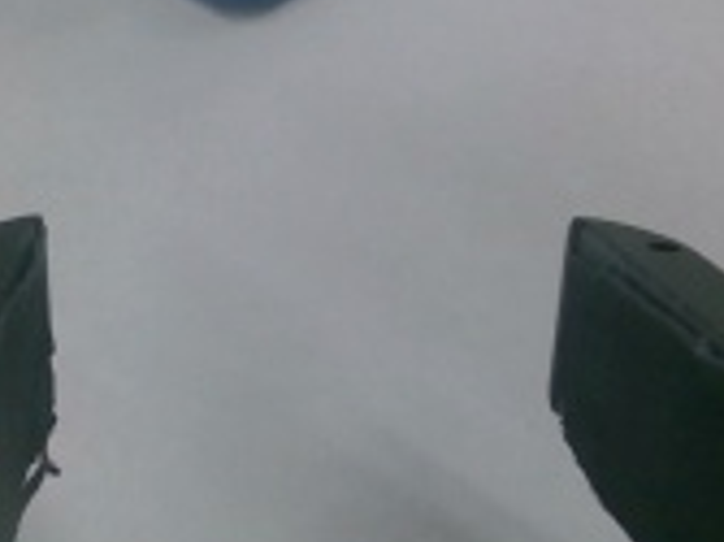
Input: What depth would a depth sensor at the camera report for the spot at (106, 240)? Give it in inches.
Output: about 6 inches
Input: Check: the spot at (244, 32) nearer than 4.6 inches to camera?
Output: no
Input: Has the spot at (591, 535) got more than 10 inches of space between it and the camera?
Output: no
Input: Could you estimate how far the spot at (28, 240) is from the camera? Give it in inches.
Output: about 4 inches
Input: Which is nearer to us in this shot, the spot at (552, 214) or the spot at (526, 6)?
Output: the spot at (552, 214)
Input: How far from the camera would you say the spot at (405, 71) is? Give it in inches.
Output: about 7 inches
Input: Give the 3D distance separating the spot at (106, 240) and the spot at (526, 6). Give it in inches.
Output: about 4 inches
